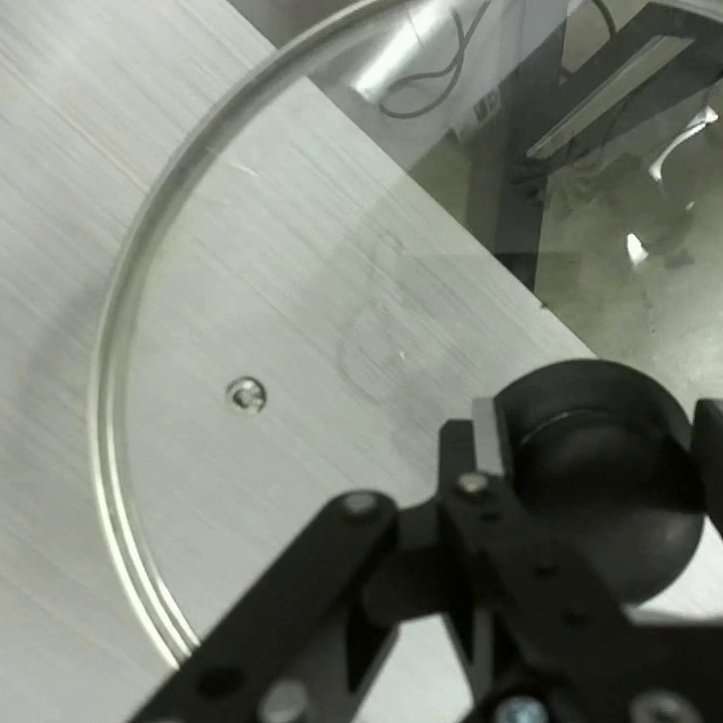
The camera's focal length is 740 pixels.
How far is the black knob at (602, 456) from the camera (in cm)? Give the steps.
Physical span: about 5.3 cm
Opposite edges: (521, 377), (696, 547)
Apparent span = sqrt((696 - 521)^2 + (547 - 377)^2) = 244 px
Distance from the camera = focal length * physical span / apparent span = 740 * 5.3 / 244 = 16.1 cm
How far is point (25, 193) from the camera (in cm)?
29.3
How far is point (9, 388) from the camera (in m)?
0.298
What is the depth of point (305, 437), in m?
0.314
